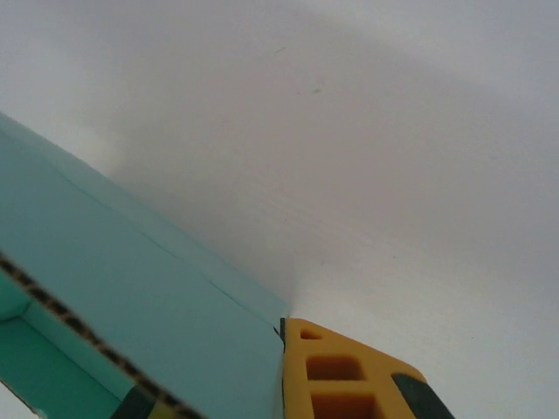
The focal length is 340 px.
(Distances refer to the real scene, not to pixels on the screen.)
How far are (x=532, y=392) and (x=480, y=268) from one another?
7.0 centimetres

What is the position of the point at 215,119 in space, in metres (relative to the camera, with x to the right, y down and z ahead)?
(-0.043, -0.058, 0.220)

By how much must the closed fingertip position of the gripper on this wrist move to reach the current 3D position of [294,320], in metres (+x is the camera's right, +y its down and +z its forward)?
(0.003, -0.006, -0.003)

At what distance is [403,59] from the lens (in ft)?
0.714

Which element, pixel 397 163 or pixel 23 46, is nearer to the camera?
pixel 397 163

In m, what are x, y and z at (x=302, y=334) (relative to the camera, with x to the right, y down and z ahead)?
(0.005, 0.031, 0.083)

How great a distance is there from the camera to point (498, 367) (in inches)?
7.40

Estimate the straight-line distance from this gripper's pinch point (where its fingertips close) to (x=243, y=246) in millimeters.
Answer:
117

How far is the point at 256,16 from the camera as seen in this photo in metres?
0.229

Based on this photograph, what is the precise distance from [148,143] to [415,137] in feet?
0.554

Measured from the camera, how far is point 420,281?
0.648ft

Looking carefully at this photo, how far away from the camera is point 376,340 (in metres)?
0.194

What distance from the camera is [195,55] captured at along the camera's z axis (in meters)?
0.228

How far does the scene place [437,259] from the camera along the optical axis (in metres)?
0.198

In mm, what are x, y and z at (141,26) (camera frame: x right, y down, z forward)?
(-97, -126, 234)

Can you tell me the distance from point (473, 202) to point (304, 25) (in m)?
0.157

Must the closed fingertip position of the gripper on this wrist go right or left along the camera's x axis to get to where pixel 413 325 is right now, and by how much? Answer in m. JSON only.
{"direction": "right", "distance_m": 0.075}

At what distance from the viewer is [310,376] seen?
7.3cm

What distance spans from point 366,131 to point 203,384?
18.4 centimetres

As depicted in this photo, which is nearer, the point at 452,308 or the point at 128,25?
the point at 452,308

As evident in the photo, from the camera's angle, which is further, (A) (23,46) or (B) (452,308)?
(A) (23,46)

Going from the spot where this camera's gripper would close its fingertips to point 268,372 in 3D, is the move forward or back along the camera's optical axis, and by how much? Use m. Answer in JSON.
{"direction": "back", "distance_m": 0.028}

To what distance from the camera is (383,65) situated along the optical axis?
0.715 feet

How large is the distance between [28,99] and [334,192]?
0.711ft

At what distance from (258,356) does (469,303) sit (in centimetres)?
16.8
